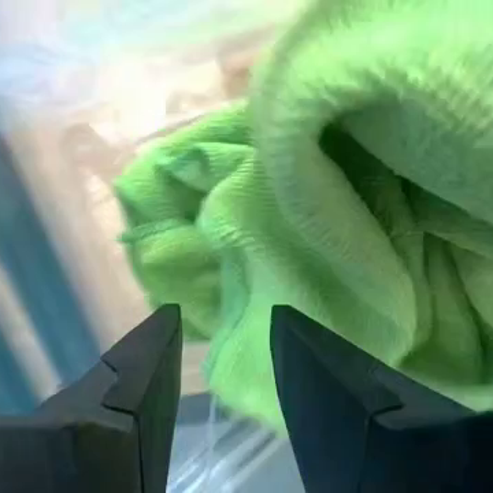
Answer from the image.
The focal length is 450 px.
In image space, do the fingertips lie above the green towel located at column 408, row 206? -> No.
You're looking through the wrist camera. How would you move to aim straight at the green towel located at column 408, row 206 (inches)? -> Right 2.1 inches, then up 0.9 inches.
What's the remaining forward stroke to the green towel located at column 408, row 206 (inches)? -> 1.1 inches.
